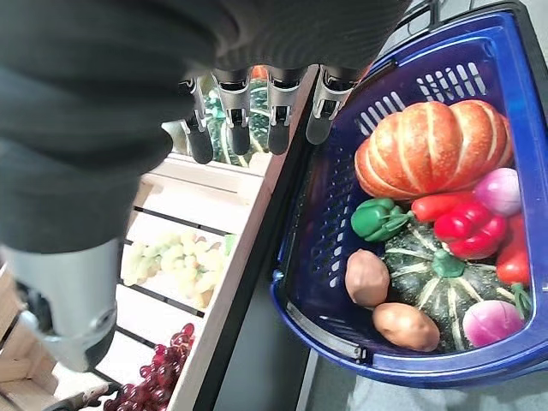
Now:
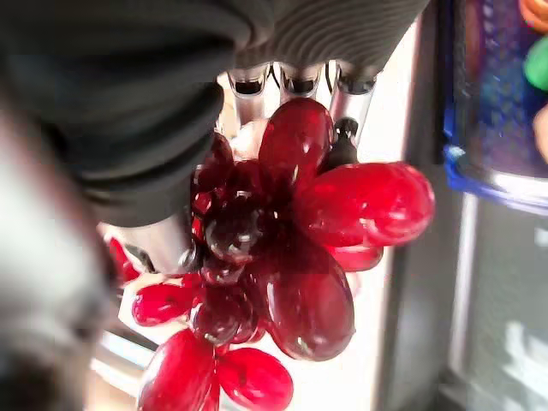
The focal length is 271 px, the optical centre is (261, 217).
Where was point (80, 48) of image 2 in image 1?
on the gripper
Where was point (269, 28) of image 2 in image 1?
on the gripper
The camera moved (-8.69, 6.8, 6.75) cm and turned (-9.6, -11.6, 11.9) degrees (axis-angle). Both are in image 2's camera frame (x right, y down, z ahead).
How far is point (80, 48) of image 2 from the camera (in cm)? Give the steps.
Match in image 1: it moves with the camera, so can't triangulate
Depth by eye ≈ 4.4 cm
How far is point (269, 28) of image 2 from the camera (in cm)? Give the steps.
Match in image 1: it moves with the camera, so can't triangulate
Depth by eye ≈ 6.5 cm
